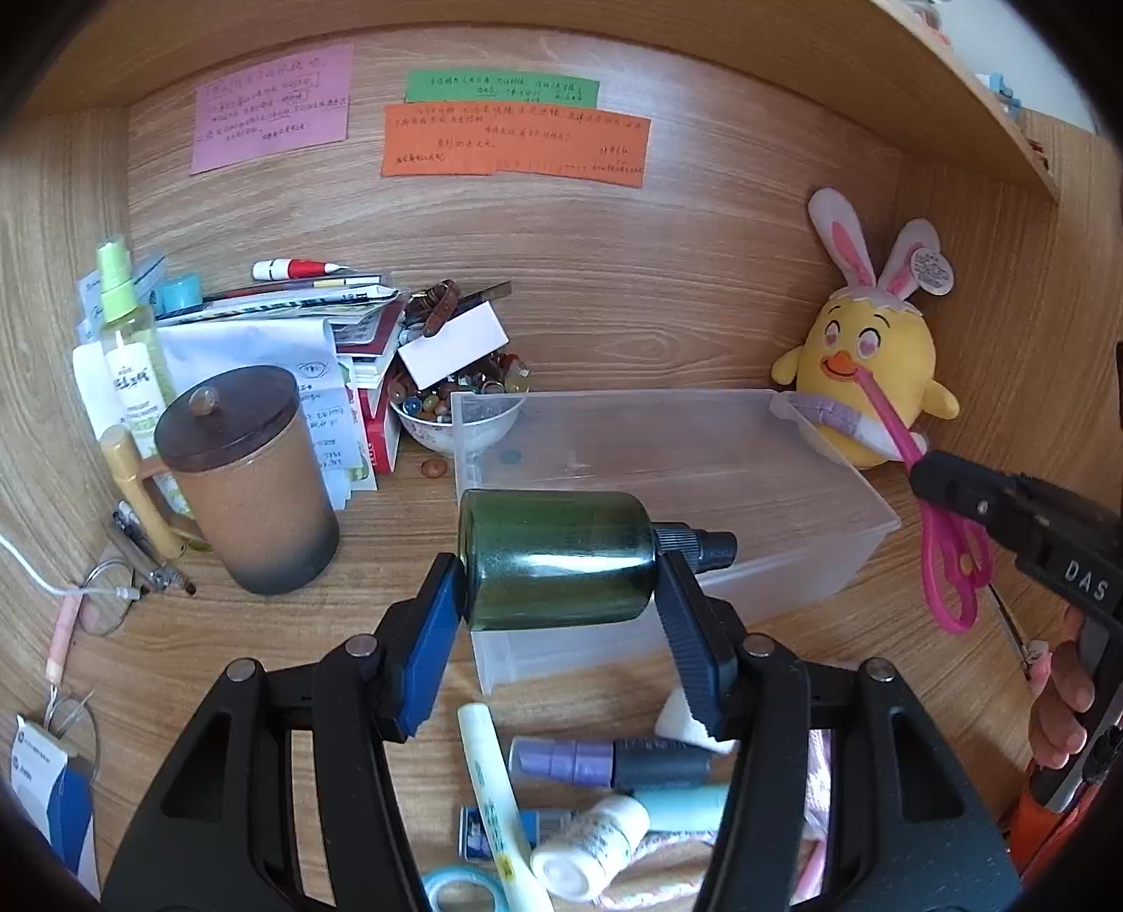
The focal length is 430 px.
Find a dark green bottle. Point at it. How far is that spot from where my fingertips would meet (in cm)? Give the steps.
Where the fingertips would meet: pixel (560, 566), depth ≈ 13.1 cm
Dark green bottle: pixel (547, 558), depth ≈ 10.9 cm
Forward = object depth - fingertip depth = 10.9 - 13.1 = -2.2 cm
Right of the fingertips ≈ -0.3 cm
Down from the fingertips ≈ -0.8 cm
Distance = √(forward² + right² + down²) = √((-2.2)² + (-0.3)² + (-0.8)²) = 2.4 cm
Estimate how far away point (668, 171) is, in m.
0.298
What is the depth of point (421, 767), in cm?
15.4
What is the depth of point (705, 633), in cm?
7.9
